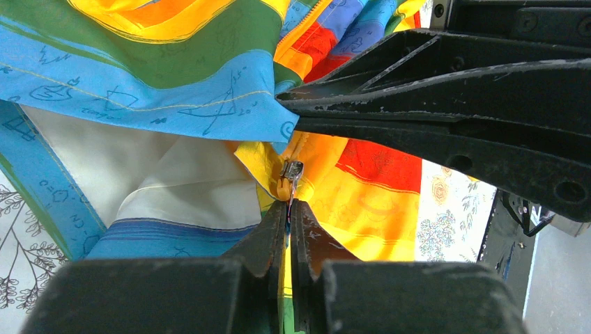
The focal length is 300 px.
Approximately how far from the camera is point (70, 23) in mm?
151

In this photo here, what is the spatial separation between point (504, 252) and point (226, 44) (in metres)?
0.479

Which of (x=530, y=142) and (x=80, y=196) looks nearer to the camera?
(x=530, y=142)

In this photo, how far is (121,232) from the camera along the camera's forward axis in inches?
7.02

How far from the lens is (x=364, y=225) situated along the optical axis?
292 mm

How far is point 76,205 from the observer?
0.174 m

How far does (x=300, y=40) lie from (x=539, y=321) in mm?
528

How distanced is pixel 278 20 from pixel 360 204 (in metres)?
0.195

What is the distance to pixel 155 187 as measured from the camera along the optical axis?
7.67 inches

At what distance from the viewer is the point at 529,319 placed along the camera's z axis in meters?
0.432

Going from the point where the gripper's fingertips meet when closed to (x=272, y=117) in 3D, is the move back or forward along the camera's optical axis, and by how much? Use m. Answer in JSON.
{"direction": "back", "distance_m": 0.032}

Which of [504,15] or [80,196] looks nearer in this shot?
[504,15]

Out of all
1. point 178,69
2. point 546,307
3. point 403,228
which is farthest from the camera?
point 546,307

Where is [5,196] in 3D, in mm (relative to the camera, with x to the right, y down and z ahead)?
(-157, 14, 160)

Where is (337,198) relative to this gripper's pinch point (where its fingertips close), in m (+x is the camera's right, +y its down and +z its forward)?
(0.040, 0.008, 0.130)

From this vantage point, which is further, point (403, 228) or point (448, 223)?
point (448, 223)

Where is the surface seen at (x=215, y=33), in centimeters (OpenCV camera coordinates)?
(-4.1, -6.9, 14.9)

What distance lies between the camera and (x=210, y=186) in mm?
210

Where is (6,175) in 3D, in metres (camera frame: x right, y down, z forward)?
(-0.157, 0.003, 0.161)

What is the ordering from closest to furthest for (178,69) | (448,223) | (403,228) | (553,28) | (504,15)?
(553,28)
(504,15)
(178,69)
(403,228)
(448,223)

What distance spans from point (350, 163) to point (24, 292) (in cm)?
24.9

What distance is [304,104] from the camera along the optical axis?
0.123m

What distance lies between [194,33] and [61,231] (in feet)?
0.439

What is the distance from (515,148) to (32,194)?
0.232m

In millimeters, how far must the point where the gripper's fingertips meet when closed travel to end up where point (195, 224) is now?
88

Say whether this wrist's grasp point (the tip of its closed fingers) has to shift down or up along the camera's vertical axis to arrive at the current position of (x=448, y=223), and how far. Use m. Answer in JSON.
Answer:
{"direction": "down", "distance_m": 0.048}

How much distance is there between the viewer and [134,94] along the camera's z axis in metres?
0.142
